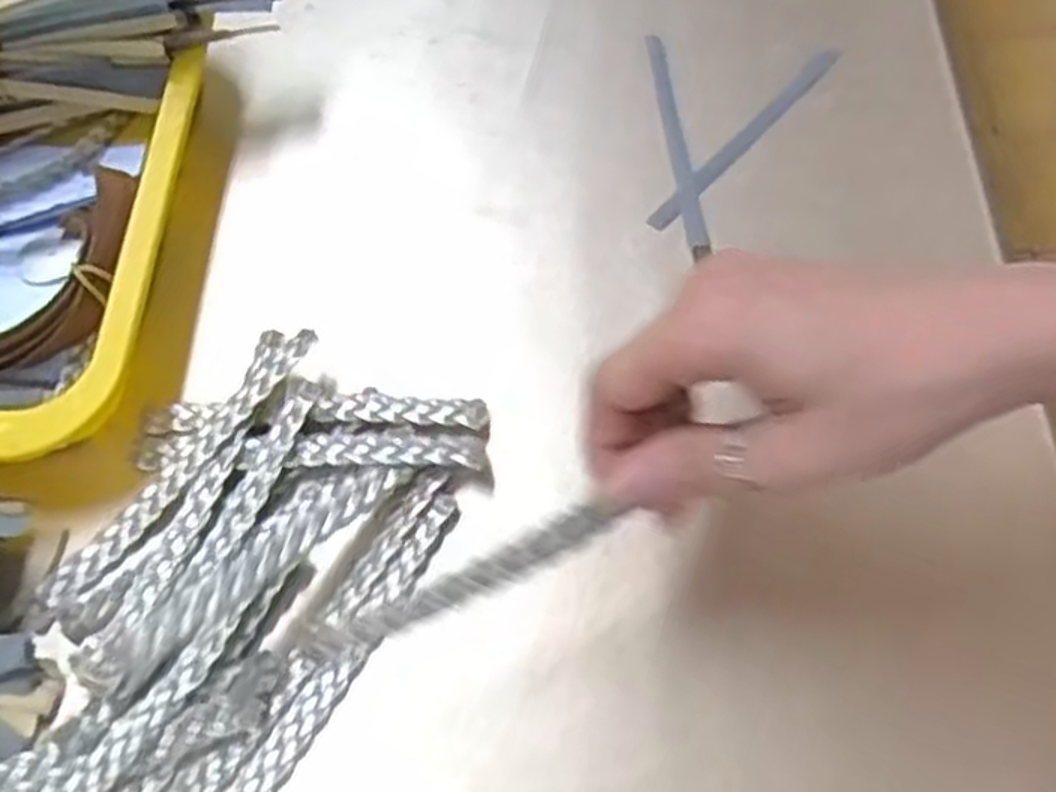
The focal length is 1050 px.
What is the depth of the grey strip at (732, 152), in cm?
47.2
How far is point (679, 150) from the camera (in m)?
0.47
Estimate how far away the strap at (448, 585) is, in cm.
30.4
